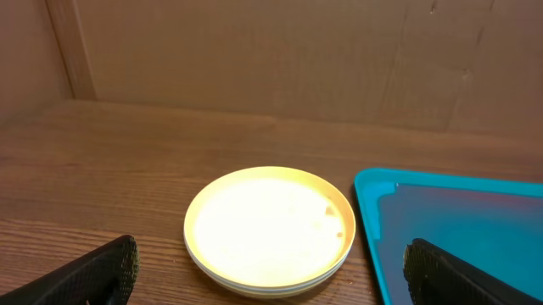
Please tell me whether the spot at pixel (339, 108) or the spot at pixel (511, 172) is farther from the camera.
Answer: the spot at pixel (339, 108)
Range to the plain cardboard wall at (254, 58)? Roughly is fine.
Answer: ~570 millimetres
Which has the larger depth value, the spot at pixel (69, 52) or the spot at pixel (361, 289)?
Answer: the spot at pixel (69, 52)
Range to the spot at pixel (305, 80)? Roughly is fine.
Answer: ~579 millimetres
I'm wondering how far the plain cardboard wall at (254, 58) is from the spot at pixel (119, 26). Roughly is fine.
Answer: ~290 millimetres
